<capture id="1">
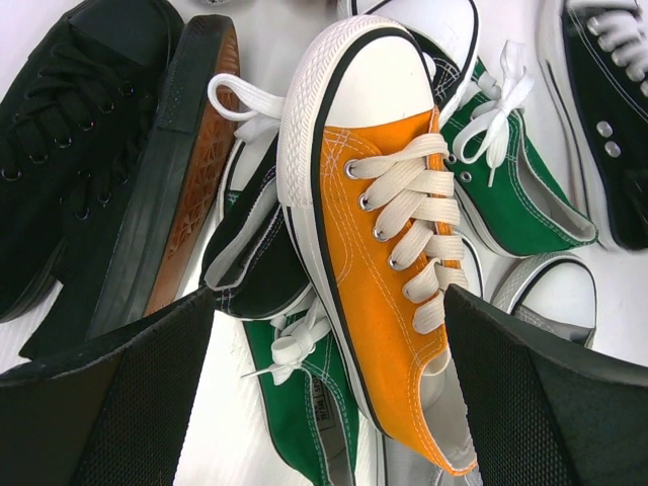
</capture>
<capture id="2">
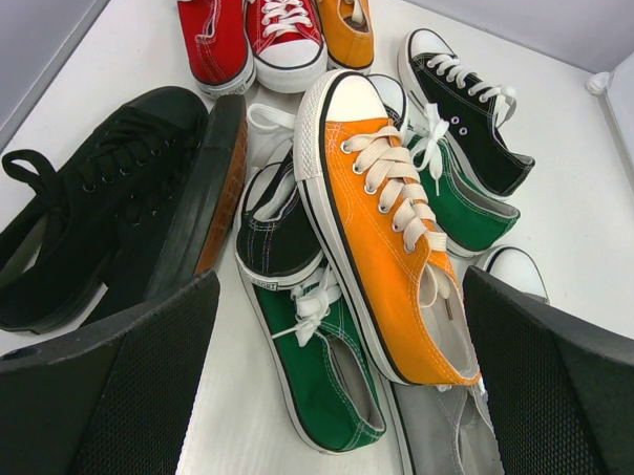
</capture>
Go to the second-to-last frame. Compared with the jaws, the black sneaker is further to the right in the image.
